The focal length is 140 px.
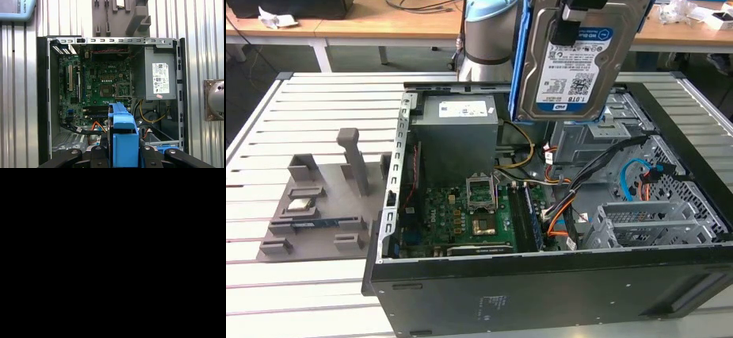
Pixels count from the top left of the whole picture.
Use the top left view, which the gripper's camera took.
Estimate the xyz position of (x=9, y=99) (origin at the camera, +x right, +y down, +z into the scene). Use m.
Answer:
(-0.351, 0.049, 0.473)

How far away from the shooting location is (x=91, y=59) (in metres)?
0.481

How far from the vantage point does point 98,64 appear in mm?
484

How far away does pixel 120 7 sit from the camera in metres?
0.501

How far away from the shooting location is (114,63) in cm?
48.9

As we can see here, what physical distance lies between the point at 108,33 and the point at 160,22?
0.213 metres

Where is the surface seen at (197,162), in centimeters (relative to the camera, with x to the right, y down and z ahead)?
(5.9, 5.2, 9.3)

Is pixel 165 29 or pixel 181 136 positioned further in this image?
pixel 165 29

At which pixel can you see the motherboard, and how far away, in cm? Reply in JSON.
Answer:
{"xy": [95, 80], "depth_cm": 48.0}

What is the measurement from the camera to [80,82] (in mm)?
407

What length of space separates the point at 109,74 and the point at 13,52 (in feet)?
1.139

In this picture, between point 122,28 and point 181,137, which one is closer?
point 181,137

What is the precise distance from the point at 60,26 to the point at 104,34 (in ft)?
0.529

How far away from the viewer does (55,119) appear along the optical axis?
0.412 metres

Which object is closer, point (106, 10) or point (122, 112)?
point (122, 112)

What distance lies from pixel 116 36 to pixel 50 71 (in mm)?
266

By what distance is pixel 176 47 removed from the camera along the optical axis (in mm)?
351

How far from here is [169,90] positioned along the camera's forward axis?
0.356m
